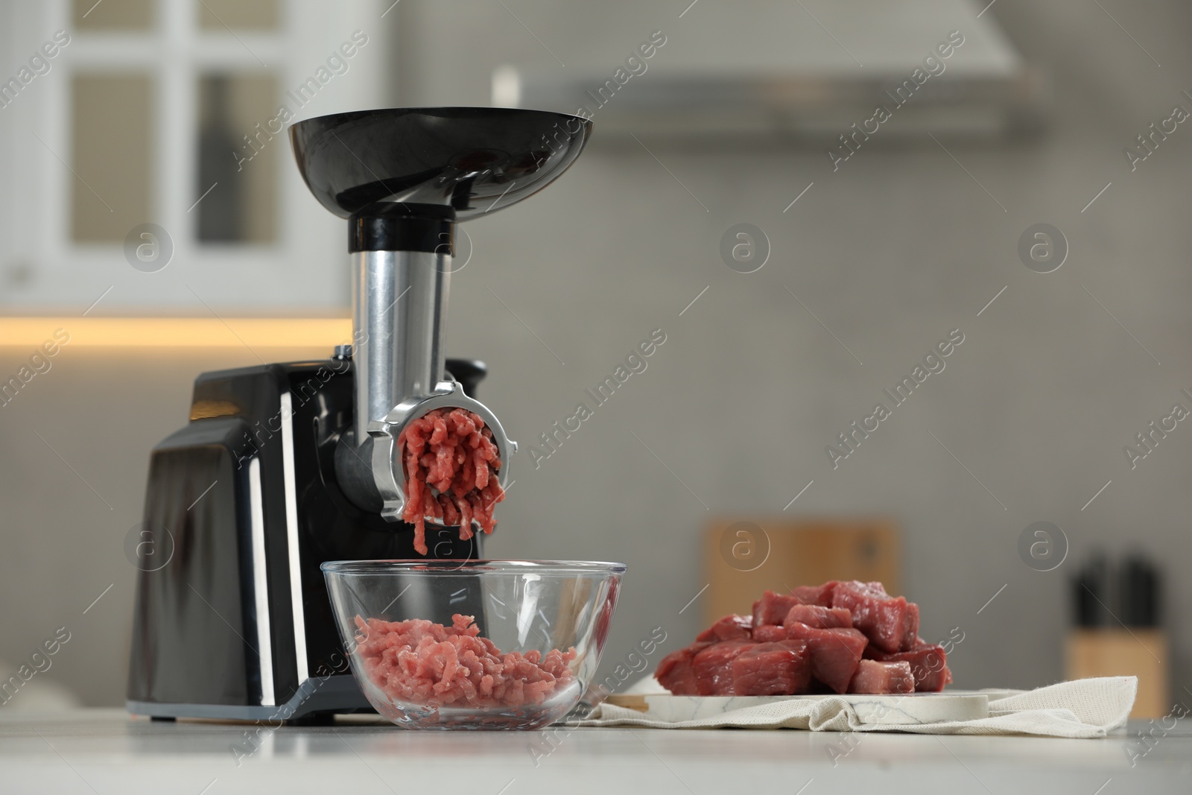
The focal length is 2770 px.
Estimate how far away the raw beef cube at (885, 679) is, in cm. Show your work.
Endpoints: (850, 681), (914, 683)
Physical span: about 4.1 cm
Span in the image = sqrt((914 - 850)^2 + (683 - 681)^2) = 64 px
Depth = focal length * physical span / span in the image = 2770 * 4.1 / 64 = 177.5 cm
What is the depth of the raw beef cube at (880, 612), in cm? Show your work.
Endpoints: (833, 589), (916, 638)
Physical span: about 6.2 cm
Span in the image = sqrt((916 - 833)^2 + (638 - 589)^2) = 96 px
Depth = focal length * physical span / span in the image = 2770 * 6.2 / 96 = 178.9 cm
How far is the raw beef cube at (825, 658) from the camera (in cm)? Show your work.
Endpoints: (787, 638), (866, 638)
Physical span: about 5.0 cm
Span in the image = 866 - 787 = 79 px
Depth = focal length * physical span / span in the image = 2770 * 5.0 / 79 = 175.3 cm
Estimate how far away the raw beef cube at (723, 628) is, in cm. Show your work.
Endpoints: (698, 634), (752, 629)
Physical span: about 3.6 cm
Span in the image = sqrt((752 - 698)^2 + (634 - 629)^2) = 54 px
Depth = focal length * physical span / span in the image = 2770 * 3.6 / 54 = 184.7 cm
